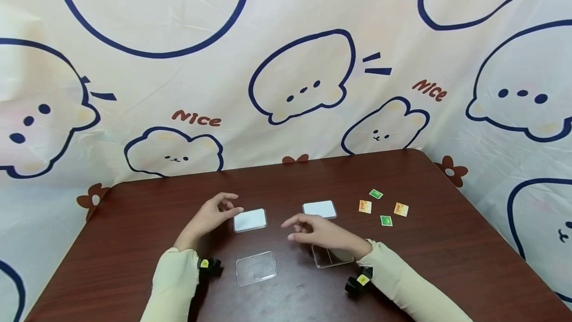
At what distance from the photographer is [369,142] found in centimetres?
69.6

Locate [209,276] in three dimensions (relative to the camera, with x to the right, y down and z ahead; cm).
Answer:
(-15.5, 26.2, 45.9)

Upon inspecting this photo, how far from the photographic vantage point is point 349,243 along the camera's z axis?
0.393 m

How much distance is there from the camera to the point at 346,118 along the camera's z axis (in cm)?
61.5

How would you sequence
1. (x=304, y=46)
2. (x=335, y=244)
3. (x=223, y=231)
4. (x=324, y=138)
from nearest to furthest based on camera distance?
(x=335, y=244), (x=304, y=46), (x=223, y=231), (x=324, y=138)

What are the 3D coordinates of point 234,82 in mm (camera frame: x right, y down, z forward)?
(-106, -179, 460)

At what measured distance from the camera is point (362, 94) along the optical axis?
57.4cm

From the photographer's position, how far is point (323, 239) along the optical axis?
1.314 ft

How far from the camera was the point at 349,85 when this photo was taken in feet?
1.849

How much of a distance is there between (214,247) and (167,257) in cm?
12.1

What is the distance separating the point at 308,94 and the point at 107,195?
64.2 cm

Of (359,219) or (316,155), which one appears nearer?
(359,219)

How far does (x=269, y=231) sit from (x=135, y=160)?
1.347 feet

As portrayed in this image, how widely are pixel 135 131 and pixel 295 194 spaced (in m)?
0.423

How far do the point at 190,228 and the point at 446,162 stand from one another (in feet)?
2.410

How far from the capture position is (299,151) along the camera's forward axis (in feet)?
2.271

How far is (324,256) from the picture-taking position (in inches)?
19.08

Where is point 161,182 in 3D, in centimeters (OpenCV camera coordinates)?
(-37.5, 7.2, 68.6)

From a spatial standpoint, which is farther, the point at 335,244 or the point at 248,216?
the point at 248,216

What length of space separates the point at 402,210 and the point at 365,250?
0.235 meters

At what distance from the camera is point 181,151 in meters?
0.609

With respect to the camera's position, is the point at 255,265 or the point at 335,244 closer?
the point at 335,244

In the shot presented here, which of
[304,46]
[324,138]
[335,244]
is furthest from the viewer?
[324,138]
